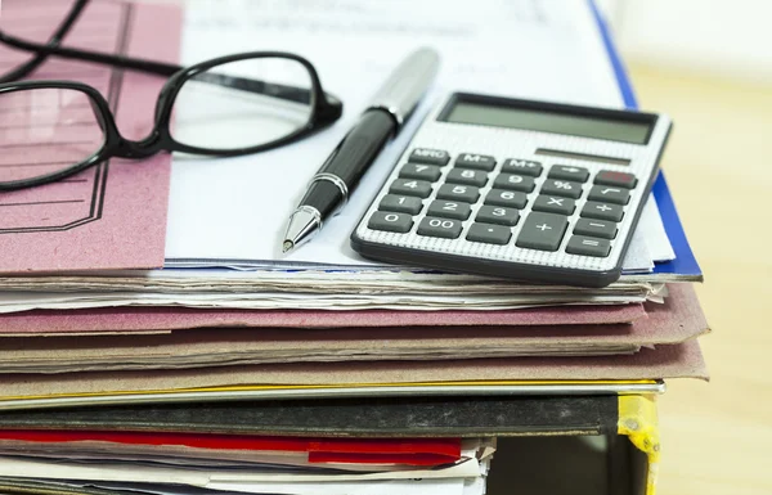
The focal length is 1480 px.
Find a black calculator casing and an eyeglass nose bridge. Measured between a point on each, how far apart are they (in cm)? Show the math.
Black calculator casing: at (529, 152), depth ≈ 48.2 cm
Eyeglass nose bridge: at (135, 147), depth ≈ 48.1 cm
Difference across the image ≈ 12.8 cm
Depth difference = 48.2 - 48.1 = 0.1 cm
Total distance = √(difference across the image² + depth difference²) = √(12.8² + 0.1²) = 12.8 cm
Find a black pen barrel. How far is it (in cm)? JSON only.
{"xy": [350, 161], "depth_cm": 47.3}
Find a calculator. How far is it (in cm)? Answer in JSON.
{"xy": [516, 190], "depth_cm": 45.8}
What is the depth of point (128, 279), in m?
0.421
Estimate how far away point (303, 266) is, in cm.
43.1
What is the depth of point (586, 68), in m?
0.569
